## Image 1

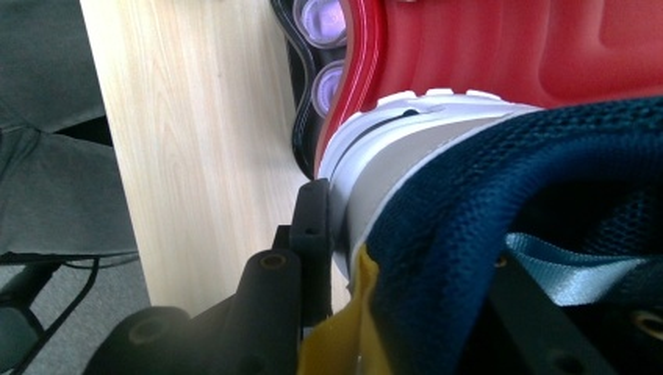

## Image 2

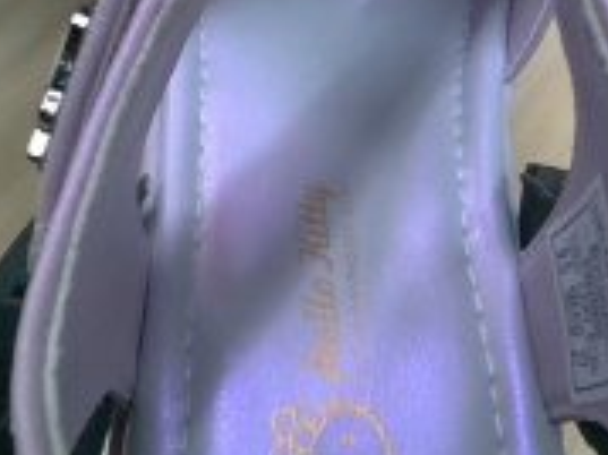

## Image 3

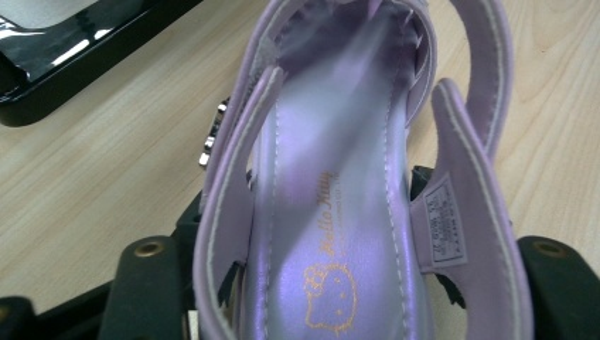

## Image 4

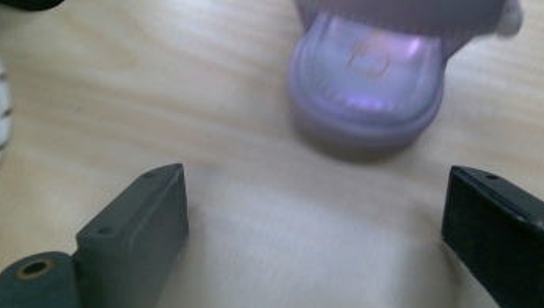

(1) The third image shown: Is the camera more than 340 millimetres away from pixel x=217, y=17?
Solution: nope
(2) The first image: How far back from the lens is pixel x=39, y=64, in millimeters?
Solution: 500
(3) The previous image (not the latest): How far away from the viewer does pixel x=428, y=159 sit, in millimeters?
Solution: 106
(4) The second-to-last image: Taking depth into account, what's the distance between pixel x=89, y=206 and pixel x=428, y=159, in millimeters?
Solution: 123
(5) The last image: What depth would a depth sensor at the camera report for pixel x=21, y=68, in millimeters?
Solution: 141
